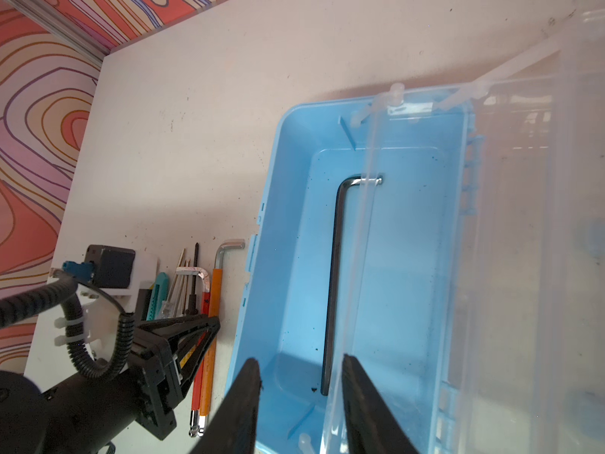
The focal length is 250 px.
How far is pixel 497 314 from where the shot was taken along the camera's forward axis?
203mm

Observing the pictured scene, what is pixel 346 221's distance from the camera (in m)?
0.266

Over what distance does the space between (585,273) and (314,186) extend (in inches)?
8.98

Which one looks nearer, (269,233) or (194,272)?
(269,233)

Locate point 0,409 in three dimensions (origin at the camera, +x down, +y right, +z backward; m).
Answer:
(0.080, -0.142, -0.115)

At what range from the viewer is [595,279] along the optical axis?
0.184 m

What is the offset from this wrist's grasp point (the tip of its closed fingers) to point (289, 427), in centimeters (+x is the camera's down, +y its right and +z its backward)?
(10.6, -0.8, -11.7)

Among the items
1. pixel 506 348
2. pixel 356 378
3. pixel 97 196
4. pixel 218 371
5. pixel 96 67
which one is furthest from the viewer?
pixel 96 67

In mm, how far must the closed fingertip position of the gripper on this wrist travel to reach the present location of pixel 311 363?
179

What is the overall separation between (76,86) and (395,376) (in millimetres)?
857

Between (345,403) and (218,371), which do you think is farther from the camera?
(218,371)

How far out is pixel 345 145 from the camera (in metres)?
0.276

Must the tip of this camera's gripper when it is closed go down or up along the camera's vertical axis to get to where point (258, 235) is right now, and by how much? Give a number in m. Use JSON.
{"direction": "up", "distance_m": 0.043}

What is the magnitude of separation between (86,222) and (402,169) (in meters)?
0.584

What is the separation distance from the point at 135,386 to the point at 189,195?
248 mm

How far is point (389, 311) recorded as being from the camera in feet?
0.767

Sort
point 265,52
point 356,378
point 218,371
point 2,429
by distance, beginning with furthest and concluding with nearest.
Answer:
point 265,52 > point 218,371 > point 2,429 > point 356,378

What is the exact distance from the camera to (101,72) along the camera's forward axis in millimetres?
596

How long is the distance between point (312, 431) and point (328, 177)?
8.84 inches

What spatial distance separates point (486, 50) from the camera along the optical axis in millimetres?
243

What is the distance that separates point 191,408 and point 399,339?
25.0 cm

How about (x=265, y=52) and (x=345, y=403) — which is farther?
(x=265, y=52)

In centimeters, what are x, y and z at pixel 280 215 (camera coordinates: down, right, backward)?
(-1.1, -2.3, -25.1)

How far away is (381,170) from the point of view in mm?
260

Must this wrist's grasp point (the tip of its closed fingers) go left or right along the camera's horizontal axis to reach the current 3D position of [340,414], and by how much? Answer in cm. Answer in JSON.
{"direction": "right", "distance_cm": 2.7}

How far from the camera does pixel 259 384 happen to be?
3.51 inches

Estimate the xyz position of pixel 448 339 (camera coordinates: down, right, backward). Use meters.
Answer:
(0.065, 0.090, -0.158)
